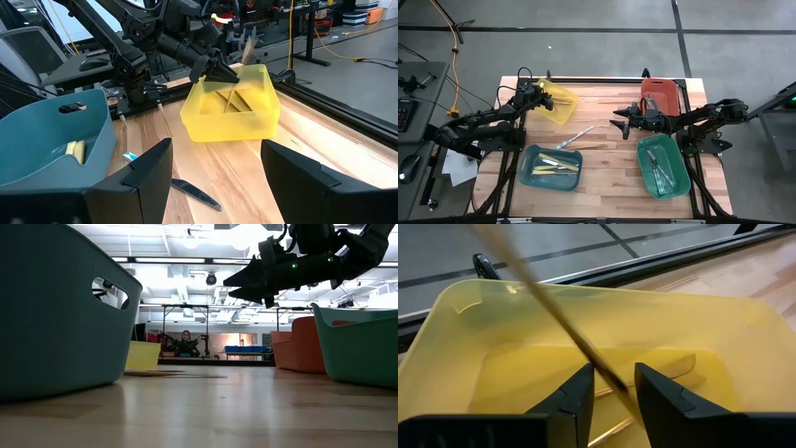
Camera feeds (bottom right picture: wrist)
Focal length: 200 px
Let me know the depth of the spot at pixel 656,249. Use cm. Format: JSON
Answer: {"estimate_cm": 202.9}
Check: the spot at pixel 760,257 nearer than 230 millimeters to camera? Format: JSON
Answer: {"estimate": false}
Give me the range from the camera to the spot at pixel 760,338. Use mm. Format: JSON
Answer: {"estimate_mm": 179}
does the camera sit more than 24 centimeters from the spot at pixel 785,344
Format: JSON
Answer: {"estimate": false}
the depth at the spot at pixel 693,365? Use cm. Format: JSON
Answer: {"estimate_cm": 20.3}
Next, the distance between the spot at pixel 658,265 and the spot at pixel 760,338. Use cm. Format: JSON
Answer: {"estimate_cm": 15.8}
